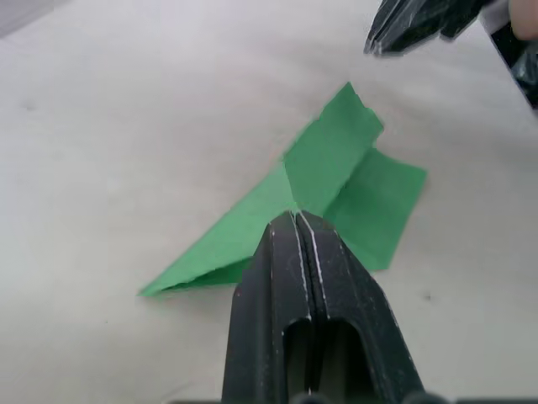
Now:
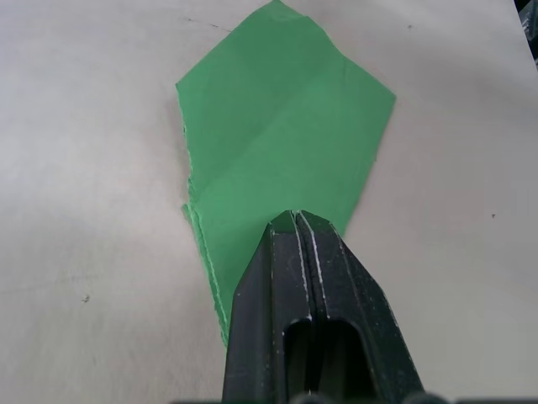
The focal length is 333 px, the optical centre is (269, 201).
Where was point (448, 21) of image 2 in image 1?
[458, 100]
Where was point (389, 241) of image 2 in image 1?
[456, 280]
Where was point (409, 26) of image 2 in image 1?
[430, 109]
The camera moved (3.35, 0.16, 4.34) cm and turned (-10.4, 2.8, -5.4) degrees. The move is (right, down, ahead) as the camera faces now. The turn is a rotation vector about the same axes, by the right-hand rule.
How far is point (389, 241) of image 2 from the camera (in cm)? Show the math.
Match in image 1: (456, 280)
Lens distortion: small
Without the rotation = (456, 280) rotated by (10.4, -2.8, 5.4) degrees = (425, 232)
Parallax in x = 425 - 389 = 36 px
Pixels from centre = 425 - 269 = 156 px
Depth = (focal length * move right - pixels from centre * move ahead) / parallax = (333 * 3.35 - 156 * 4.34) / 36 = (1115.55 - 677.04) / 36 = 438.51 / 36 = 12.2 cm
